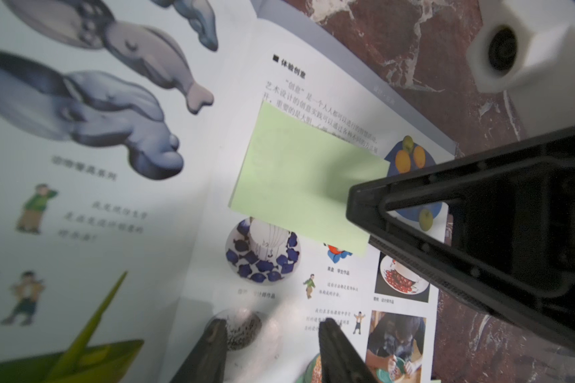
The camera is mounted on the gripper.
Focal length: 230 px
Suppose a toss meant for the green sticky note at (299, 181) hit the open booklet at (90, 216) instead. Did it go wide to the right or left of the target, as seen by the camera? left
Suppose the picture is mirrored top-to-bottom. Is the green sticky note at (299, 181) then to the left or right of the open booklet at (90, 216)? right
